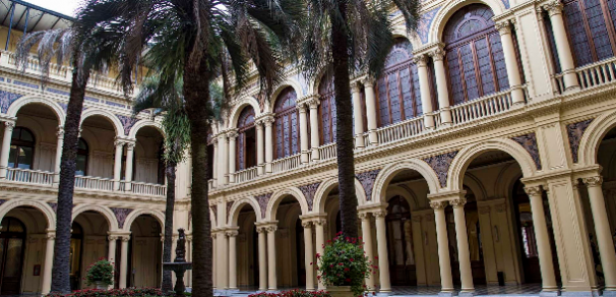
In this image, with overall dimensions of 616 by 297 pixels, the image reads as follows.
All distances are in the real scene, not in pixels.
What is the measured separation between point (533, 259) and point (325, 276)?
1071cm

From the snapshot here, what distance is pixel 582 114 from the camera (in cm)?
1311

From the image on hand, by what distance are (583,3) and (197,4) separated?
36.9ft

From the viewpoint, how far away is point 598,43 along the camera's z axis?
13.9 meters

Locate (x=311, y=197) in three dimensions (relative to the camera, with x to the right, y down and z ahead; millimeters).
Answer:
(146, 2027, 19953)

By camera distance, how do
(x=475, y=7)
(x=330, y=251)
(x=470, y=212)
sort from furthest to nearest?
(x=470, y=212) → (x=475, y=7) → (x=330, y=251)

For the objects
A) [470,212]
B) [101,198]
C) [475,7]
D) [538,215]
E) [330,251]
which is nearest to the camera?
[330,251]

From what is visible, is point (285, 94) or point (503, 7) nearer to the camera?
point (503, 7)

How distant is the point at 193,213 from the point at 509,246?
12.6m

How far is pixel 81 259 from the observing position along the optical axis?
86.8ft

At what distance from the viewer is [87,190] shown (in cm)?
2308

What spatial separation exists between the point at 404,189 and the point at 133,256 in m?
16.8

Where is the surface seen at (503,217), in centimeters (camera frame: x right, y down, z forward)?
(722, 253, 1791)

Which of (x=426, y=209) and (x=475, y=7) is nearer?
(x=475, y=7)

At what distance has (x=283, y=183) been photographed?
69.8ft

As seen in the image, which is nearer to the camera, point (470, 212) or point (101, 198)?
point (470, 212)

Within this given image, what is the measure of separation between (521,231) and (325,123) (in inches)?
344

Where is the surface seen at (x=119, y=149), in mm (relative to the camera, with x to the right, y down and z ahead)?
(-9513, 26, 24484)

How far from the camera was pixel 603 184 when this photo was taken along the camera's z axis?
15.9 meters

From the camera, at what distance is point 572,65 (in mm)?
13688

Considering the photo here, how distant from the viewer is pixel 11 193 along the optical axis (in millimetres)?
20656

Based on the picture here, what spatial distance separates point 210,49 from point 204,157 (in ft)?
9.00

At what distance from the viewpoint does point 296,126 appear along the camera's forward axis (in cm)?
2202
